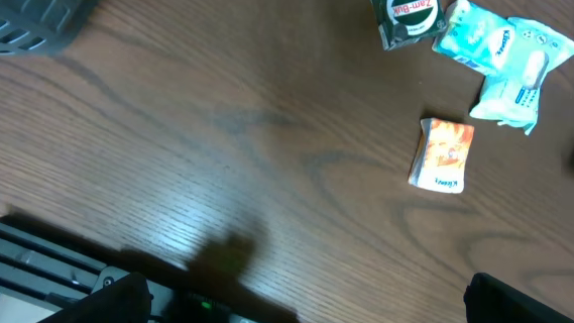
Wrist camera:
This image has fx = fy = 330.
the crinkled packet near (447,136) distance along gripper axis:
0.250 m
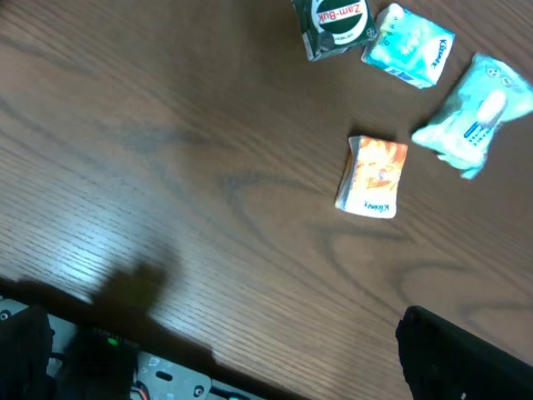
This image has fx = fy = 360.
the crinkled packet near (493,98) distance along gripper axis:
0.307 m
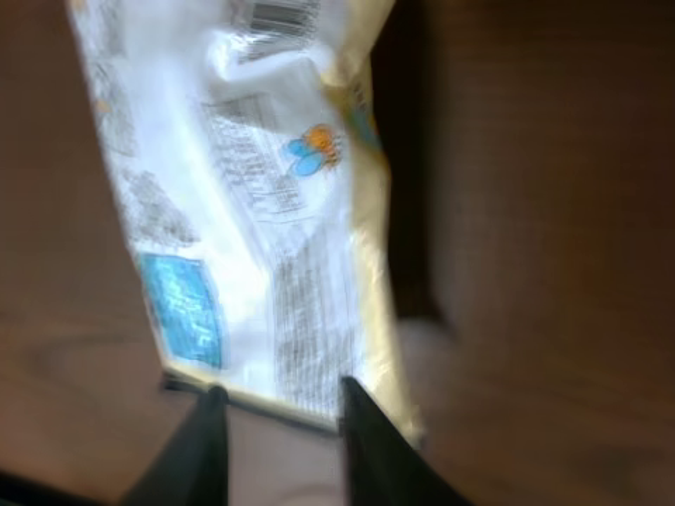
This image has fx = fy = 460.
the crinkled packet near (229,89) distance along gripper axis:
0.083 m
